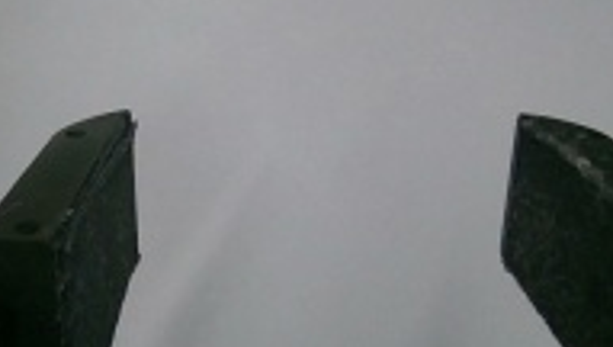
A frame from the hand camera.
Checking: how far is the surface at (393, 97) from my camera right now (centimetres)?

It's roughly 21.5 cm from the lens.

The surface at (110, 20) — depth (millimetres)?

Looks like 196 mm.

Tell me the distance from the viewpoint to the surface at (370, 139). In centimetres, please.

Estimated at 20.7 cm.

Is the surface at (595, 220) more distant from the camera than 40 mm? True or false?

True

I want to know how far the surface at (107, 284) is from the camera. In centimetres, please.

8.9 cm, roughly.

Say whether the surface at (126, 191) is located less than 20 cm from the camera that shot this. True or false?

True

